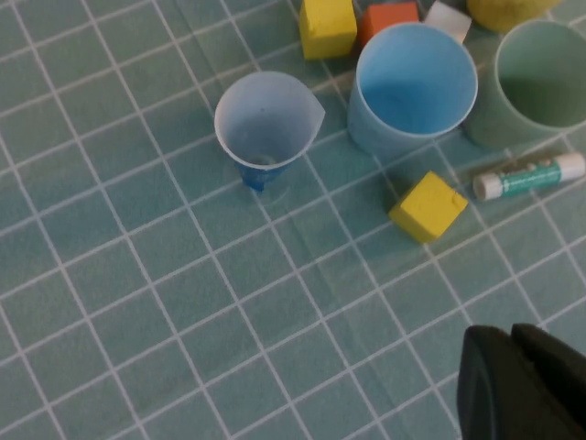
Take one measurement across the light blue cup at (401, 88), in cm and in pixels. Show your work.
Actual span ≈ 9.1 cm
Edge pixels: (348, 118), (468, 52)
Apparent span = √((468 − 348)² + (118 − 52)²) = 137 px
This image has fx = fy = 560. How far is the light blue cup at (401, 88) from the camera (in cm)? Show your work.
Depth = focal length × actual span / apparent span = 560 × 9.1 / 137 = 37.2 cm
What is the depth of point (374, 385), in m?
0.396
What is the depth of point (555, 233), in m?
0.430
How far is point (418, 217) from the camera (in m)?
0.383
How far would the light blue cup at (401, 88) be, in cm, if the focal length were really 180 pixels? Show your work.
Depth = focal length × actual span / apparent span = 180 × 9.1 / 137 = 12.0 cm
